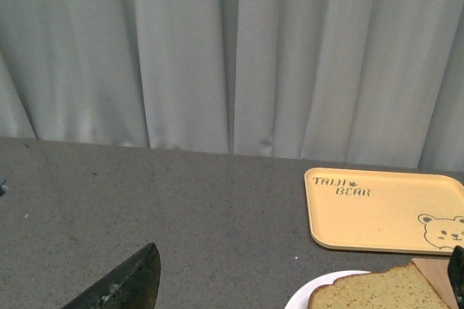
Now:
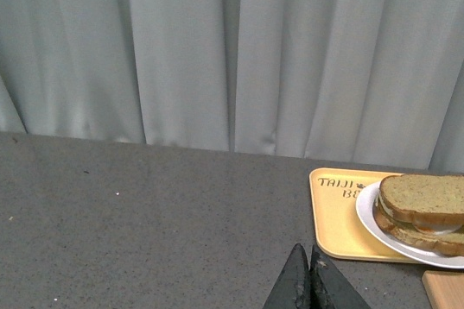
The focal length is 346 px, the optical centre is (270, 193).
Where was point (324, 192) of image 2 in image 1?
[318, 189]
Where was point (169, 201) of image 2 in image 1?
[173, 199]
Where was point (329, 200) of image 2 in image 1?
[323, 197]
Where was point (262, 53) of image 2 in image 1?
[258, 60]
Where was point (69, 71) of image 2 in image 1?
[78, 80]
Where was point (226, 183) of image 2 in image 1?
[226, 182]
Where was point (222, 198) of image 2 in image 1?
[223, 197]
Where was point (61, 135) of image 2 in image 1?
[70, 140]
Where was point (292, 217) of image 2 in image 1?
[288, 213]
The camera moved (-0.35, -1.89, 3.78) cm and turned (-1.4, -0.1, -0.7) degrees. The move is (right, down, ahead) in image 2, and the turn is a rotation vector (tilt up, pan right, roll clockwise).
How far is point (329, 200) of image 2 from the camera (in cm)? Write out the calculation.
In image 1: (323, 197)
Lens distortion: small
Without the rotation = (323, 197) rotated by (1.4, 0.1, 0.7) degrees = (324, 189)
Disparity in y = 189 - 200 = -11 px
Pixels from centre = 189 - 193 = -4 px
Depth = (focal length * move down - pixels from centre * move ahead) / disparity = (346 * (-1.89) - (-4) * 3.78) / (-11) = (-653.94 - (-15.12)) / (-11) = -638.82 / (-11) = 58.1 cm
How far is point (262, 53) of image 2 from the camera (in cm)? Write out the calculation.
In image 1: (258, 60)
Lens distortion: small
Without the rotation = (258, 60) rotated by (1.4, 0.1, 0.7) degrees = (260, 50)
Disparity in y = 50 - 53 = -3 px, too small to triangulate
Depth ≈ 58.4 cm
